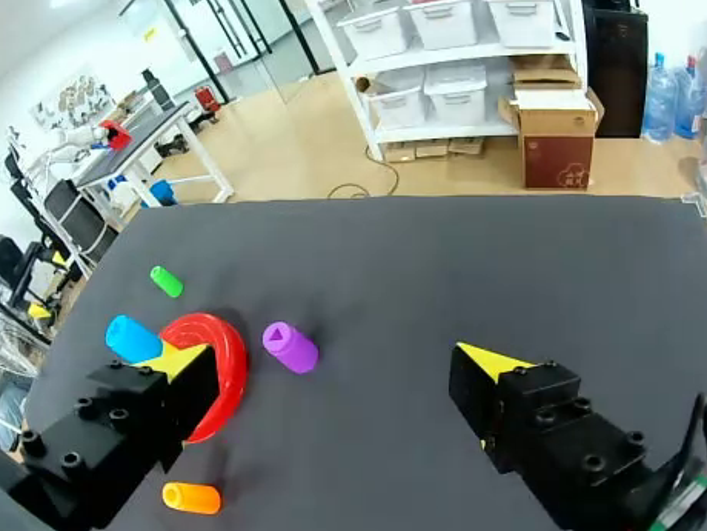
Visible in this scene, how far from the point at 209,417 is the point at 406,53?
1507 millimetres

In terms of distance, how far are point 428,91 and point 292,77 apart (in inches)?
116.90

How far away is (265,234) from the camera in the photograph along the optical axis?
1.542 feet

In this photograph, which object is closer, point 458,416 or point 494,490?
point 494,490

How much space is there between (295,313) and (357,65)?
139.0 cm

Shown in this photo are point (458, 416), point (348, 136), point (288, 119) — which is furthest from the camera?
point (288, 119)

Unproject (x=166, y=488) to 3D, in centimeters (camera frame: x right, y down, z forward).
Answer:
(-16.6, 21.0, 20.8)

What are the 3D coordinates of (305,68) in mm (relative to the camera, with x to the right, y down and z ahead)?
(-599, -2449, 3499)

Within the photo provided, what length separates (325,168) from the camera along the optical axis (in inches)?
76.04

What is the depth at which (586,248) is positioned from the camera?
0.276m

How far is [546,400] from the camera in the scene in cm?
6.7

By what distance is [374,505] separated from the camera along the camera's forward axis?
213 millimetres

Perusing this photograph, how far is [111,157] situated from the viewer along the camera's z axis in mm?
1613

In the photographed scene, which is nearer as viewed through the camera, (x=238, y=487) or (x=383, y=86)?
(x=238, y=487)

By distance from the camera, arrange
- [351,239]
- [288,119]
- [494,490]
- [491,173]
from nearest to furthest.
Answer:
[494,490] → [351,239] → [491,173] → [288,119]

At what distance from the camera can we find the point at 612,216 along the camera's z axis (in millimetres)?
280

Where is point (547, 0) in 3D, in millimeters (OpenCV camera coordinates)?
(726, -932, 717)

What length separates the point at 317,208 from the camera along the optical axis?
46.3 centimetres

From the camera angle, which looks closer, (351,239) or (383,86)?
(351,239)

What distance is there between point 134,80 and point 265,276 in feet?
18.695

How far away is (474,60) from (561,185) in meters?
0.800

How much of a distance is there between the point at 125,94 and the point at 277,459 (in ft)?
19.142

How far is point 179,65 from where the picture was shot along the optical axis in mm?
3937
